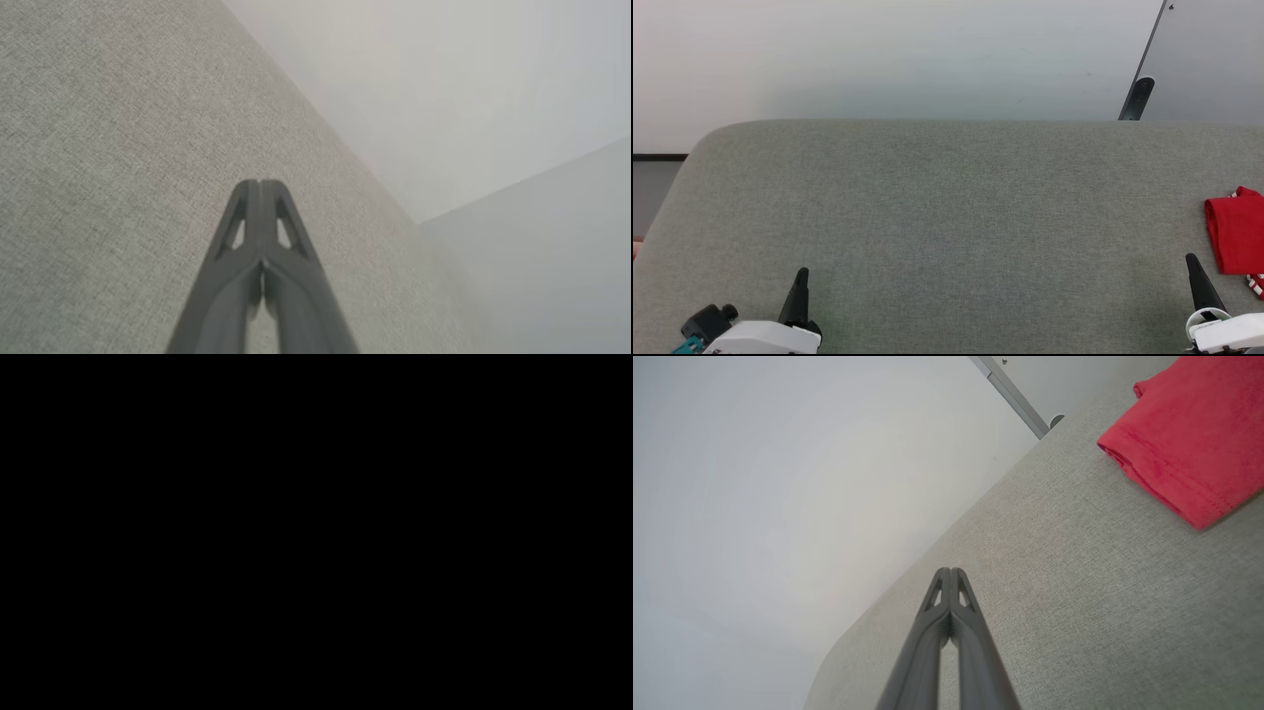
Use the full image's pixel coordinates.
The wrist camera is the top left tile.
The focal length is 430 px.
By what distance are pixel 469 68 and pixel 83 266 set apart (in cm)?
62.4

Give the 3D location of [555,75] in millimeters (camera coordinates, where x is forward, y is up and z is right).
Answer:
(661, 152, 357)

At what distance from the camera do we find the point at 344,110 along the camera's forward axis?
0.719m

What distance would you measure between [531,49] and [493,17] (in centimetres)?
8.0

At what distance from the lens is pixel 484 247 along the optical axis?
102.3 cm

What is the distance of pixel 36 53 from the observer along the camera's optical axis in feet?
0.620

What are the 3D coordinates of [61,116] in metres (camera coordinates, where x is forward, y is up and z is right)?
(0.186, 0.028, -0.119)

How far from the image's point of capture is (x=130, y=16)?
10.20 inches

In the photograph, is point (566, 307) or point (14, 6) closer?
point (14, 6)

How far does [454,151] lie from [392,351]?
19.60 inches

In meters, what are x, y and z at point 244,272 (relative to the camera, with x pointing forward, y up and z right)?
(0.079, -0.017, -0.013)

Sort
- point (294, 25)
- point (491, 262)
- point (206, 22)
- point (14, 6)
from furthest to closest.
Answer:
point (491, 262)
point (294, 25)
point (206, 22)
point (14, 6)

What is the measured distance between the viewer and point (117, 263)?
182 millimetres

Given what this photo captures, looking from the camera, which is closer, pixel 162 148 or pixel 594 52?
pixel 162 148

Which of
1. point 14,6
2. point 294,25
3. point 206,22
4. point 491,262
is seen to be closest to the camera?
point 14,6

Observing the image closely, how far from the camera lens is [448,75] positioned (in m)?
0.669

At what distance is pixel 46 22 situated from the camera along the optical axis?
20.2 cm

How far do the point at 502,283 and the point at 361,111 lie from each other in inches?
24.95

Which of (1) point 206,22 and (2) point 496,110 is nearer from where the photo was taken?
(1) point 206,22

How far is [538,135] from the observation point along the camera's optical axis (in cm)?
73.2

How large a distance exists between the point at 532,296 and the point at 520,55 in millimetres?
700

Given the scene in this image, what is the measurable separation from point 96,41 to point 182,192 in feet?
0.330

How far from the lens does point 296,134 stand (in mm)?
368
